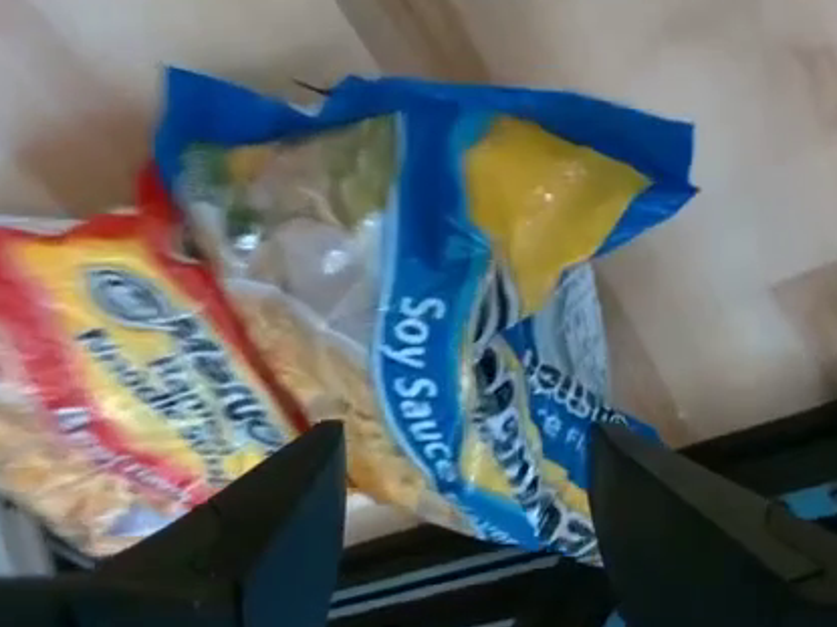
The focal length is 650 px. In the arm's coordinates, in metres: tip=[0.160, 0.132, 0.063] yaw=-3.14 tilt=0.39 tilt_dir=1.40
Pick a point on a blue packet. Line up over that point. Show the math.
Blue packet: at (442, 297)
Going straight down, the gripper lands at: (474, 378)
Offset right in the picture ≈ -0.007 m
Offset up in the picture ≈ 0.015 m
Picture right, in the arm's axes = (cos(yaw), sin(yaw)) = (cos(-3.14), sin(-3.14)) = (-1.000, -0.002)
Picture up, in the arm's axes = (-sin(yaw), cos(yaw)) = (0.002, -1.000)
Move = offset right · picture right + offset up · picture up = -0.007 · (-1.000, -0.002) + 0.015 · (0.002, -1.000) = (0.007, -0.015) m
Target = tip + move = (0.160, 0.132) + (0.007, -0.015) = (0.167, 0.117) m
Length of the move = √(0.007² + (-0.015)²) = 0.017 m
Lined up to begin with (within 0.02 m)? 0.017 < 0.02, so yes
